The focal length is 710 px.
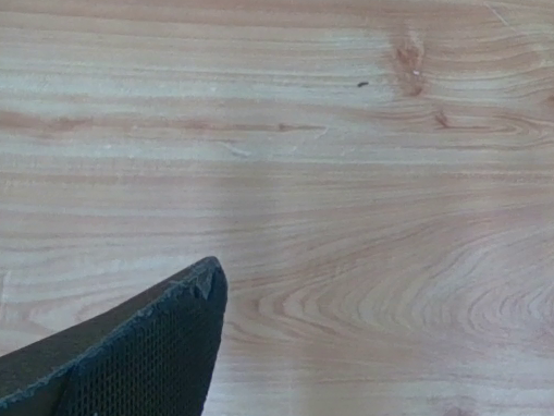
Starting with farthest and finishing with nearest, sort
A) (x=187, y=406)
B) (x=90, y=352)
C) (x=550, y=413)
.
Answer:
(x=550, y=413), (x=187, y=406), (x=90, y=352)

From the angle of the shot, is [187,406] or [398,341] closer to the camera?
[187,406]

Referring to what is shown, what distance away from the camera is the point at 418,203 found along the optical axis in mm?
331

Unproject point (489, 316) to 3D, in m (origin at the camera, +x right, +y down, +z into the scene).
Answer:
(0.100, 0.052, 0.325)

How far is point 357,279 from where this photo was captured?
327mm

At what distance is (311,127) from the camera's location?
1.100 feet

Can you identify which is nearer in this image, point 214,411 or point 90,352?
point 90,352

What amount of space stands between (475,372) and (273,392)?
9.3 centimetres

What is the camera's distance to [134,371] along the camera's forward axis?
0.362 feet

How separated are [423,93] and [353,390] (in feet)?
0.472

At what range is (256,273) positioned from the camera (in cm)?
32.8

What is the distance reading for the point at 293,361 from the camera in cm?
32.3

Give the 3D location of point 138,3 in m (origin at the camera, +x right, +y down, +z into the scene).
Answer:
(-0.061, -0.094, 0.342)

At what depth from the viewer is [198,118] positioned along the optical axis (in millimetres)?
336

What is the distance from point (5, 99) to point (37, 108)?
0.044ft

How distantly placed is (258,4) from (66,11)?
84 millimetres

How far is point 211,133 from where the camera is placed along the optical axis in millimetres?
335

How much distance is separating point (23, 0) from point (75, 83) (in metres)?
0.044

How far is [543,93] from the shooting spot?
1.106 feet

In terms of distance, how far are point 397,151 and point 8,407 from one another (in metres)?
0.269

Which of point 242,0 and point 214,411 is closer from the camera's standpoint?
point 214,411

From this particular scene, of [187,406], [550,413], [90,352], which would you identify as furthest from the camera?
[550,413]

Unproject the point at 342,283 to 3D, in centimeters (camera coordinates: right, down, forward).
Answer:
(3.1, 3.5, 32.7)
